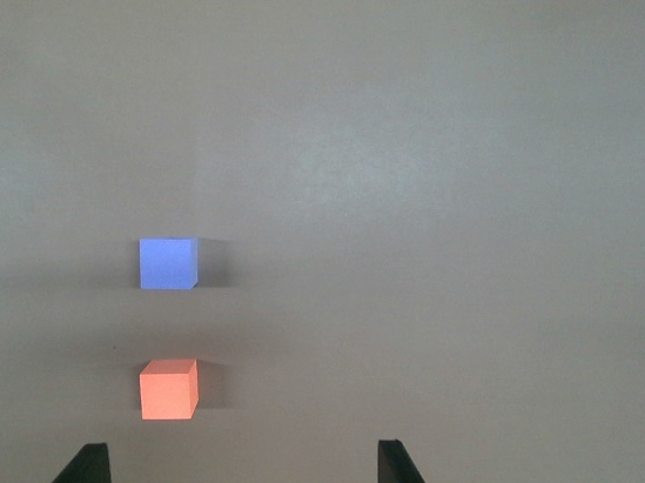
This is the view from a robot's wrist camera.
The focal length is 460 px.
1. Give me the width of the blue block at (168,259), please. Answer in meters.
Around 0.068 m
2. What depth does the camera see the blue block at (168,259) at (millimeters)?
Around 541 mm
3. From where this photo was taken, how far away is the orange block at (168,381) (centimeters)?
Around 56.8 cm
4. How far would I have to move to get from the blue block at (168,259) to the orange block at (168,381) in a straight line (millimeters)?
Around 154 mm
